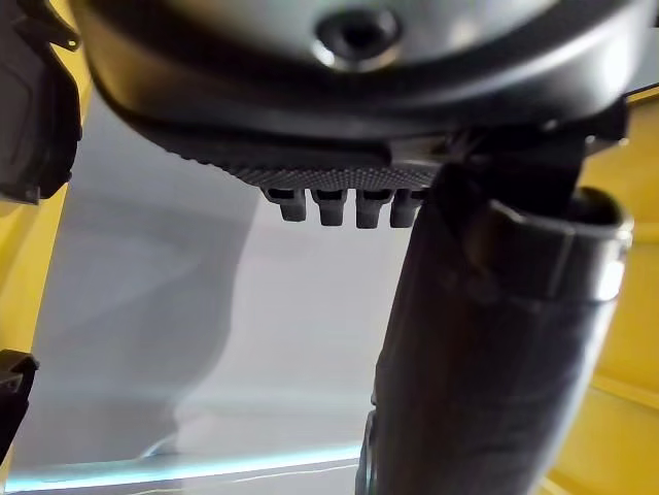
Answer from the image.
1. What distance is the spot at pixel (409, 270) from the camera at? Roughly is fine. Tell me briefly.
Looks like 62 mm.
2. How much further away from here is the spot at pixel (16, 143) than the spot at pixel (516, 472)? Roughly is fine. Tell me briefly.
By about 196 mm.
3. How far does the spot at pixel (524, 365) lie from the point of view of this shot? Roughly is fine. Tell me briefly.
Looks like 50 mm.
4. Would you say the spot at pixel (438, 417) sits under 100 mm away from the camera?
Yes
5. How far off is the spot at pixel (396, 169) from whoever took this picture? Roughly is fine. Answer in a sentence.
It's 61 mm away.
